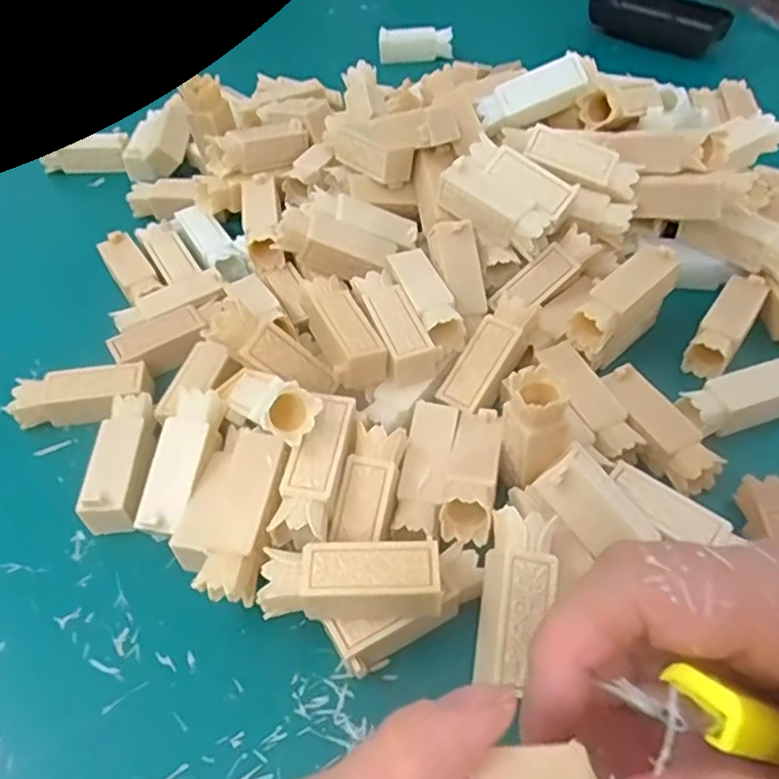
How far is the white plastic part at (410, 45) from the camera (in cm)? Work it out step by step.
Edge pixels: (378, 45), (452, 45)
Actual size ~ 6.1 cm
Size in the image = 452 - 378 = 74 px
Focal length ~ 670 px
Distance from the camera = focal length * actual size / size in the image = 670 * 6.1 / 74 = 55.2 cm
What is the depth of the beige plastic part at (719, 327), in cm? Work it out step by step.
Edge pixels: (755, 275), (696, 377)
Actual size ~ 5.8 cm
Size in the image = sqrt((755 - 696)**2 + (377 - 275)**2) = 118 px
Distance from the camera = focal length * actual size / size in the image = 670 * 5.8 / 118 = 32.9 cm
